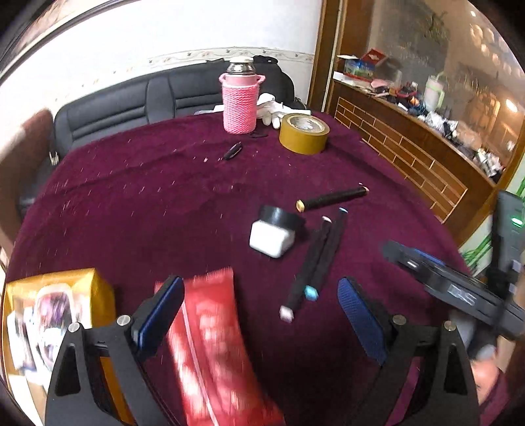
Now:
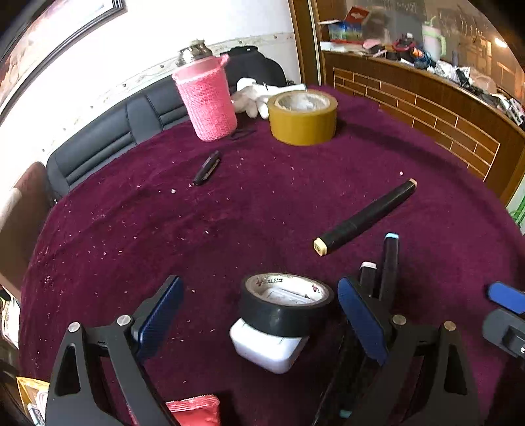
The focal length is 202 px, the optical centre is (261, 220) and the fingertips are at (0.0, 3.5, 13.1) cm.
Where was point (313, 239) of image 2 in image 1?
[296, 201]
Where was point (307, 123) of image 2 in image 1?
[305, 139]
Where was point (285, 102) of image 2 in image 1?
[294, 121]
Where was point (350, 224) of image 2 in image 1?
[320, 198]
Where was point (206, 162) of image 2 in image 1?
[233, 147]
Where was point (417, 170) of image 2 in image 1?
[372, 183]
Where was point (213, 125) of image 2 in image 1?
[240, 123]
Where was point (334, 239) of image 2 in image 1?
[309, 203]
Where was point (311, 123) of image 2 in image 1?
[308, 139]
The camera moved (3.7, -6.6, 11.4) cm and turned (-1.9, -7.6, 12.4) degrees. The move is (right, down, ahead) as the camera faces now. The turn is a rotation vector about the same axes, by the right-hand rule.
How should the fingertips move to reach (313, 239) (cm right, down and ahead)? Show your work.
Match in image 1: (296, 201)
Lens distortion: small
Without the rotation = (296, 201) rotated by (1.9, 7.6, -12.4) degrees = (319, 183)
Shift in y = 183 - 239 = -56 px
Pixels from centre = 183 - 220 = -37 px
Depth = (focal length * move down - pixels from centre * move ahead) / shift = (202 * (-6.6) - (-37) * 11.4) / (-56) = (-1333.2 - (-421.8)) / (-56) = -911.4 / (-56) = 16.3 cm
Right of the camera = (x - centre x) * depth / focal length = (313 - 261) * 16.3 / 202 = 4.2 cm
Down from the camera = (y - centre y) * depth / focal length = (239 - 220) * 16.3 / 202 = 1.5 cm
From the fingertips = (right, down, depth) - fingertips = (4.2, 1.5, 16.3) - (0.0, 3.5, 13.1) = (4.2, -2.0, 3.2) cm
If I closed now, would that point be between the fingertips? no
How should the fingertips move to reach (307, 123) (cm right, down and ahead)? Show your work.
Match in image 1: (305, 139)
Lens distortion: too large to triangulate
Estimated depth ~ 24.2 cm
Right of the camera ~ 6.0 cm
Down from the camera ~ -12.9 cm
From the fingertips = (right, down, depth) - fingertips = (6.0, -12.9, 24.2) - (0.0, 3.5, 13.1) = (6.0, -16.4, 11.1) cm
If I closed now, would that point be between the fingertips? no
